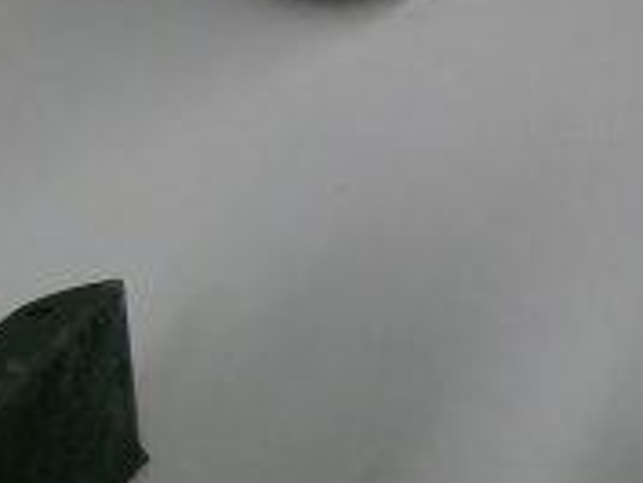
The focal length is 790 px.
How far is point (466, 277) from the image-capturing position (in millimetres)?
158

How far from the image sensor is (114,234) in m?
0.169

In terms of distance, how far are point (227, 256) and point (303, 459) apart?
46 mm

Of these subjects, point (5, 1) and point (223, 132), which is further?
point (5, 1)

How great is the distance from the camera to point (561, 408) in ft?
0.465

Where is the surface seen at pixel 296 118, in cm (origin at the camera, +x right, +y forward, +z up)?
(-0.5, 18.4, 2.8)

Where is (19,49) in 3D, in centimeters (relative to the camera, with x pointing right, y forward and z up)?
(-7.2, 20.0, 4.6)

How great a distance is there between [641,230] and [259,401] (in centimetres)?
8.7

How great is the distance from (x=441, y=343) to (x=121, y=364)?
0.070 metres

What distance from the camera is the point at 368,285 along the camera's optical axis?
0.159 metres

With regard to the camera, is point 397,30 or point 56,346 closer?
point 56,346

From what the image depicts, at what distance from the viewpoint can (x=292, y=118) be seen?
18.4cm

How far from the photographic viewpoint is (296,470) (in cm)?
13.9

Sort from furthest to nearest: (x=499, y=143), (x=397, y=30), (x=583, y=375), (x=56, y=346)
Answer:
(x=397, y=30), (x=499, y=143), (x=583, y=375), (x=56, y=346)

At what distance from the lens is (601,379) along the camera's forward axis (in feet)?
0.473

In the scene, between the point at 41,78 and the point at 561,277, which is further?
the point at 41,78

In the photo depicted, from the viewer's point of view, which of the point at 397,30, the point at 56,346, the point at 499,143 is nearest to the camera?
the point at 56,346

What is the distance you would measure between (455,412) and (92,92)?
11.3 cm

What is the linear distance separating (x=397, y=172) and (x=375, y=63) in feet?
0.112

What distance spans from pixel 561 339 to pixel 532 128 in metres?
0.054

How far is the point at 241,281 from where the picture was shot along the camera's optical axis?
0.528 feet

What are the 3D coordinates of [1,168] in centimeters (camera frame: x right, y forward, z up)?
(-6.9, 18.0, 1.6)

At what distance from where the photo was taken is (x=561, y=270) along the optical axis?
0.519 ft
